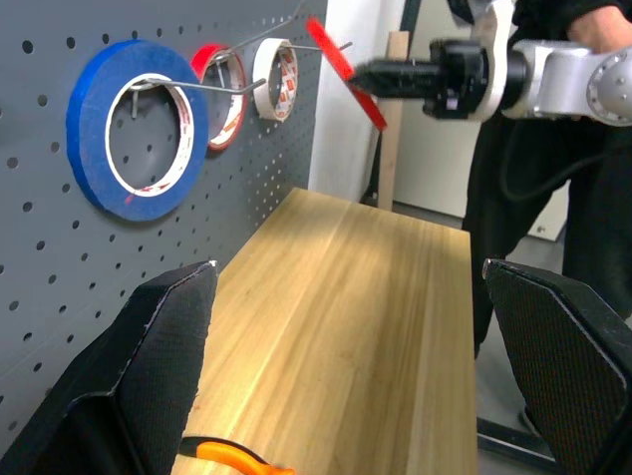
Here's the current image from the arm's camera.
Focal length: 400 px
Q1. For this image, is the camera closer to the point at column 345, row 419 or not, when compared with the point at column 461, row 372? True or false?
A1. true

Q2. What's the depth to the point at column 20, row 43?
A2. 182 millimeters

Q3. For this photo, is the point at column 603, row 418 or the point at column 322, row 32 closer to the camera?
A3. the point at column 603, row 418

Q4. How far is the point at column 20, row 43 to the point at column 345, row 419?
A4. 321 millimeters

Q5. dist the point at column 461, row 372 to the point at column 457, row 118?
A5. 235 millimeters

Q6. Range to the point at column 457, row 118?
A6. 327 millimeters

